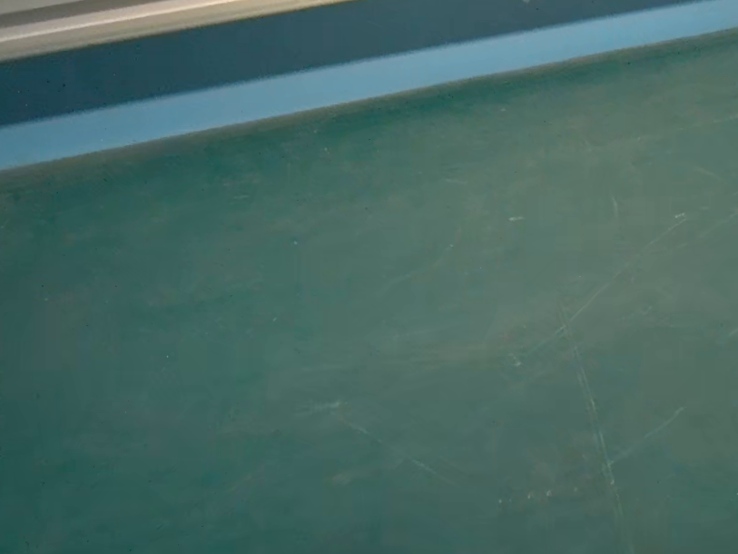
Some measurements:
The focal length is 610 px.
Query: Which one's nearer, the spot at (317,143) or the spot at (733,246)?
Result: the spot at (733,246)
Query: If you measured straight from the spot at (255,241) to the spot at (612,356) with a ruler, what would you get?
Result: about 17.8cm
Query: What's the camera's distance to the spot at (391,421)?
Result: about 21.9cm
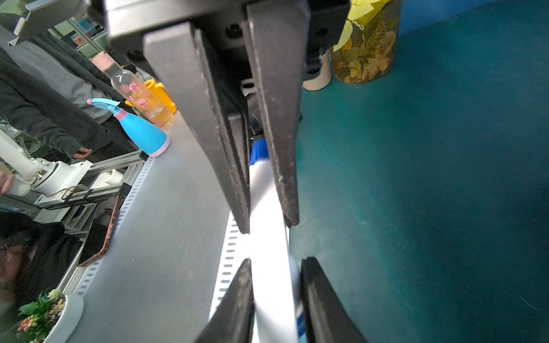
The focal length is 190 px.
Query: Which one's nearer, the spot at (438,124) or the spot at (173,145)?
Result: the spot at (438,124)
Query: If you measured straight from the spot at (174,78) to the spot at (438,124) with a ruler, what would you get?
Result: about 42.3cm
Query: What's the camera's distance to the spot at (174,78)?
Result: about 7.0cm
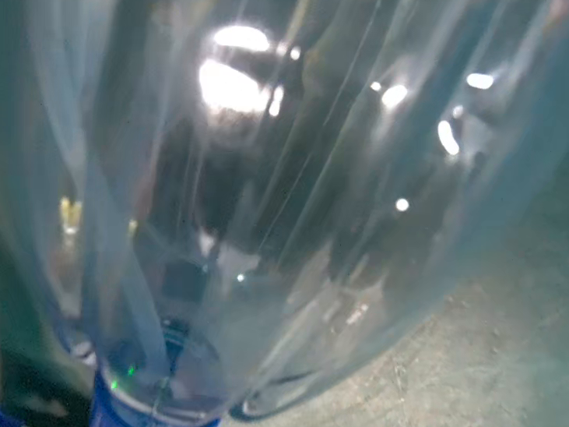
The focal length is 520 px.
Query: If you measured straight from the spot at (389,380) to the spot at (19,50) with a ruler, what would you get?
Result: about 13.3cm
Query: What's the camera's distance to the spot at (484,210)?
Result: about 14.7cm
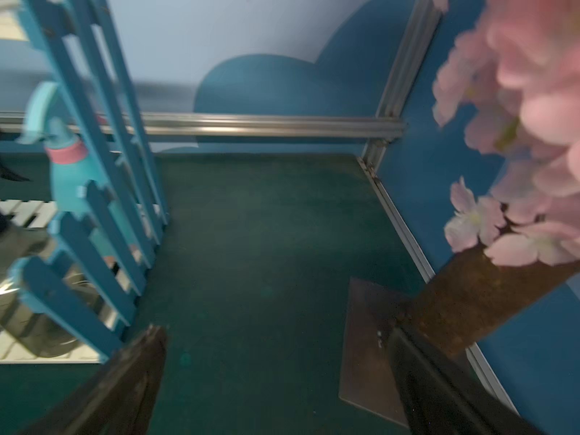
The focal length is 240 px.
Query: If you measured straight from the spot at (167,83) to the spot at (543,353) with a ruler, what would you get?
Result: about 64.8cm
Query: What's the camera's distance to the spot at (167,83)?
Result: about 44.1cm
